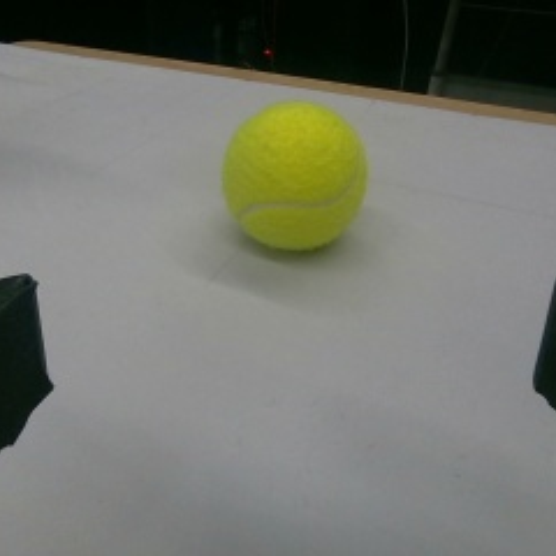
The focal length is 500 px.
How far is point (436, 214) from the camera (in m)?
0.27
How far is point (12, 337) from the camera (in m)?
0.08
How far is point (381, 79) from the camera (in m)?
1.43
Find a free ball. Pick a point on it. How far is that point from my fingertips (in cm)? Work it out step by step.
Where the fingertips would meet: pixel (286, 316), depth ≈ 11.2 cm
Free ball: pixel (295, 174), depth ≈ 20.2 cm
Ahead = object depth - fingertip depth = 20.2 - 11.2 = 9.0 cm
Right of the fingertips ≈ 1.1 cm
Down from the fingertips ≈ -5.0 cm
Total distance = sqrt(ahead^2 + right^2 + down^2) = sqrt(9.0^2 + 1.1^2 + (-5.0)^2) = 10.4 cm
